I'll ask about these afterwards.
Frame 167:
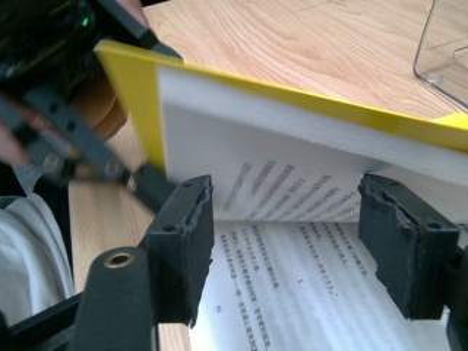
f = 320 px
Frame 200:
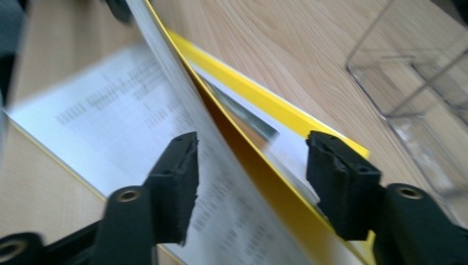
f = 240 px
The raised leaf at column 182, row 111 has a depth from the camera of 20.0 cm.
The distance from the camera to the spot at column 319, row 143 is 9.7 cm.
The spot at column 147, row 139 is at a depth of 18.0 cm.
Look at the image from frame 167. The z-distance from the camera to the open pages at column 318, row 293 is 16.9 cm.
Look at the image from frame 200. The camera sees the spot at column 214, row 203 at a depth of 16.3 cm.
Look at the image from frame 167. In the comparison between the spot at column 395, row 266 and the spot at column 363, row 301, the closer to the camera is the spot at column 395, row 266.
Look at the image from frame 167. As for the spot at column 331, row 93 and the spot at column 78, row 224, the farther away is the spot at column 331, row 93.
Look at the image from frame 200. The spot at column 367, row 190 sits 7.2 cm from the camera.
